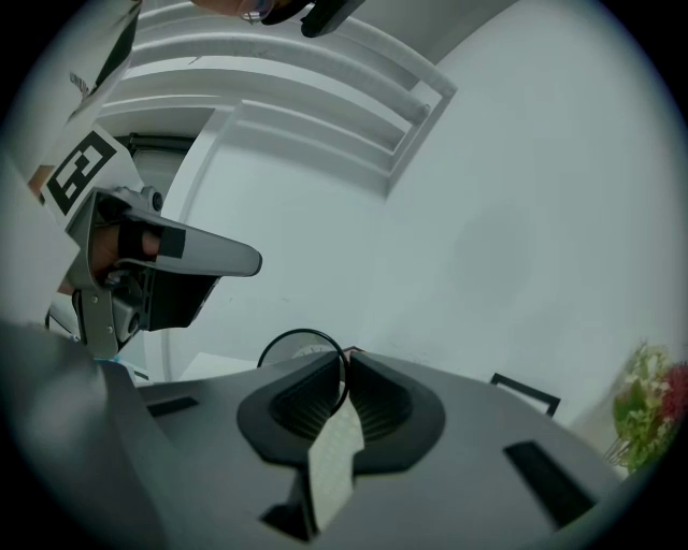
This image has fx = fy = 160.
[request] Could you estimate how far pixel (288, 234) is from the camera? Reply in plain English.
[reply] In this image, the depth of pixel (288, 234) is roughly 66.2 cm.
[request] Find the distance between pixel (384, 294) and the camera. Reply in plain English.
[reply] The photo places pixel (384, 294) at a depth of 69.2 cm.
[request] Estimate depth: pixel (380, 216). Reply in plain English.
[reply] Pixel (380, 216) appears at a camera distance of 80.6 cm.
